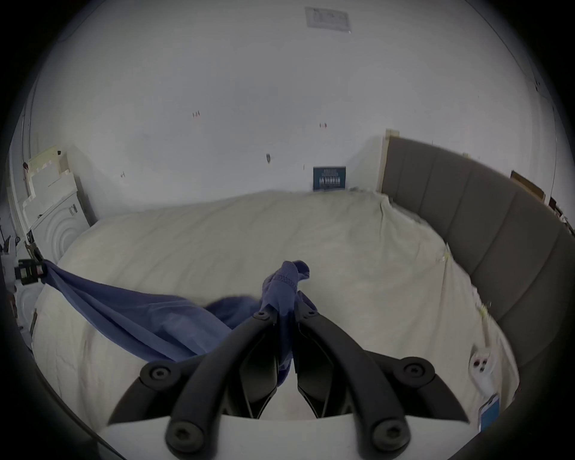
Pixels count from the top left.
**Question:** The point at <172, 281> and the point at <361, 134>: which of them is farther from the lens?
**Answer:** Looks like the point at <361, 134>.

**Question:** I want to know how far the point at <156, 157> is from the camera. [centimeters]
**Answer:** I'd estimate 70.5 cm.

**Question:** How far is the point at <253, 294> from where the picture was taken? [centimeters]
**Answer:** That's 34.2 cm.

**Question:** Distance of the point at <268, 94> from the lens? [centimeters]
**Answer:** I'd estimate 60.9 cm.

